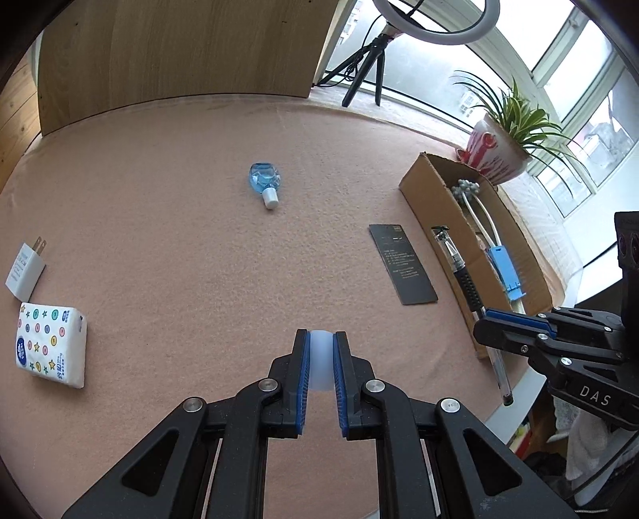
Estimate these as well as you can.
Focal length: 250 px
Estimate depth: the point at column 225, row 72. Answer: about 289 mm
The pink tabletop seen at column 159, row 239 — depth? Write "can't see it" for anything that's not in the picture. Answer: about 174 mm
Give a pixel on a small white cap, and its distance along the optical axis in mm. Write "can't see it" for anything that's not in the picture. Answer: column 320, row 365, 116 mm
